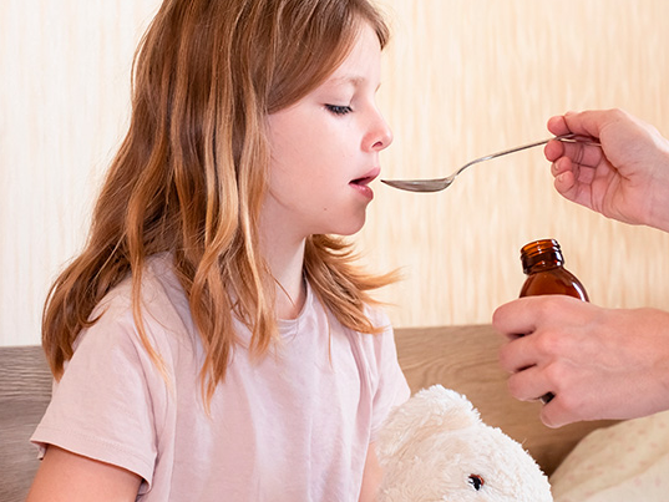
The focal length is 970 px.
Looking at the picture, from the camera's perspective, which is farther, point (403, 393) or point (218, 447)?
point (403, 393)

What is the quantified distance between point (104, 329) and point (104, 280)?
0.31ft

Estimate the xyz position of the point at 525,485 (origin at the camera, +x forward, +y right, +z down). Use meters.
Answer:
(0.82, 0.16, 0.20)

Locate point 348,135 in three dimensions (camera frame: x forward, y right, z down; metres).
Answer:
(1.04, 0.01, -0.12)

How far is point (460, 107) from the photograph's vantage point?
69.8 inches

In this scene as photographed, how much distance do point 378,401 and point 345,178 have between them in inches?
11.9

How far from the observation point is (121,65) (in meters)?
1.33

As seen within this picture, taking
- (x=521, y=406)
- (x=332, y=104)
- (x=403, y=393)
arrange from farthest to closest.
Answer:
(x=521, y=406) > (x=403, y=393) > (x=332, y=104)

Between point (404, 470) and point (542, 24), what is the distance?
1263mm

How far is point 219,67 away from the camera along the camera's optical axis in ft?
3.37

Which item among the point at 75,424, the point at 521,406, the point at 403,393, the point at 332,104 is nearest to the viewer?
the point at 75,424

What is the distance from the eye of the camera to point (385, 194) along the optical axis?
5.43 ft

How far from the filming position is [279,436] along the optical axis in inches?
40.9

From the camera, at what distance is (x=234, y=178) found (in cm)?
102

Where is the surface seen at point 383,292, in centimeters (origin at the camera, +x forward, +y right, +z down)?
(166, 8, 7)

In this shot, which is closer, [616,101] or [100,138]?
[100,138]

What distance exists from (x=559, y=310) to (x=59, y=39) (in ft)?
2.76

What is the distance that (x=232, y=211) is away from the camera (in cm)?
100

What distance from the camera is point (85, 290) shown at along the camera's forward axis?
103cm

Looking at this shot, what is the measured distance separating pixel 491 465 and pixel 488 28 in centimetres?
118

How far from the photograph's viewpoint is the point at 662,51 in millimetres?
2049

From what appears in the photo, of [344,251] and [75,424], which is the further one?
[344,251]

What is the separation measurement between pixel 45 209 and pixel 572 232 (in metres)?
1.10
